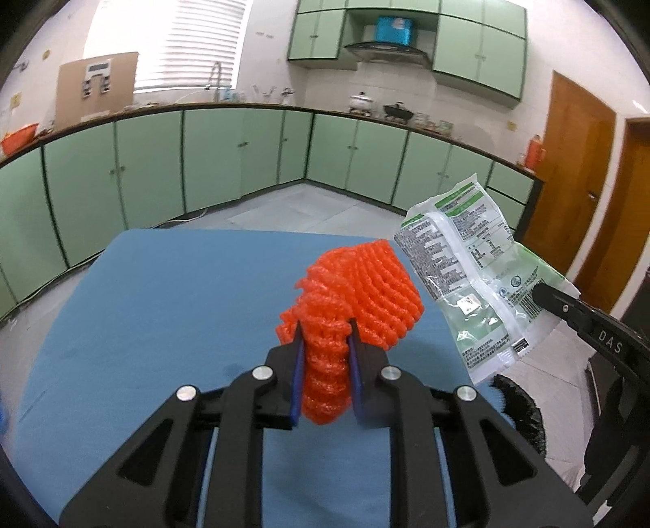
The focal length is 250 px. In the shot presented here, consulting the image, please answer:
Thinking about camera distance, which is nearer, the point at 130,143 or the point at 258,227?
the point at 130,143

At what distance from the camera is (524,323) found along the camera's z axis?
15.4 centimetres

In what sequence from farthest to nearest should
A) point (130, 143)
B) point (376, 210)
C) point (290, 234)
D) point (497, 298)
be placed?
point (376, 210) → point (130, 143) → point (290, 234) → point (497, 298)

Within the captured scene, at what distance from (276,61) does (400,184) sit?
6.062 ft

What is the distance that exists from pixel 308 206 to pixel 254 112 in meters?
0.867

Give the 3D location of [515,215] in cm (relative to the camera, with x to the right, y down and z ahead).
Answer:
(150.8, -40.5, 155.2)

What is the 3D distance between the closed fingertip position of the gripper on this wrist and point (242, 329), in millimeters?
160

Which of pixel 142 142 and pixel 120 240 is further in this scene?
pixel 142 142

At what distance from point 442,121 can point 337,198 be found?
1184mm

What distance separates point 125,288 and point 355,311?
326mm

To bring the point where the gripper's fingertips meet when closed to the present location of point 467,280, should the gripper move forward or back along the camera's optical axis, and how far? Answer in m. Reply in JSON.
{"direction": "forward", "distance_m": 0.061}

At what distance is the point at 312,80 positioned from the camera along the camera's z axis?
240.3 centimetres

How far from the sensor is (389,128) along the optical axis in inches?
71.48

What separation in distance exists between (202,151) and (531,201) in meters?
2.410

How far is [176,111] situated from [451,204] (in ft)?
4.913

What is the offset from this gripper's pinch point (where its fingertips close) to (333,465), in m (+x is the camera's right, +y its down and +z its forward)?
(0.005, 0.122, 0.020)

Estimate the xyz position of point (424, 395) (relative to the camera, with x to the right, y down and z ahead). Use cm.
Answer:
(2.9, 3.9, 6.4)

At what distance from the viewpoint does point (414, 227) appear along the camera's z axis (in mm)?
229

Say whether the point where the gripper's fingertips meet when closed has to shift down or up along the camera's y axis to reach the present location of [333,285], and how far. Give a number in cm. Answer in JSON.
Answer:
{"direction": "up", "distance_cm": 2.6}

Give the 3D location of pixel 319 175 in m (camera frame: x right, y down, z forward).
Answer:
(-0.080, -0.897, 2.359)

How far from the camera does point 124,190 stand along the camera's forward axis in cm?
97.7

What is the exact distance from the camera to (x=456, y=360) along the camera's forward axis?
248mm

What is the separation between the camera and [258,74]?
1847 millimetres

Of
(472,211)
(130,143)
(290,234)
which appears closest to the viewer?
(472,211)

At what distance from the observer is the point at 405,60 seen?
5.597ft

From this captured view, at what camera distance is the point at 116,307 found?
0.768ft
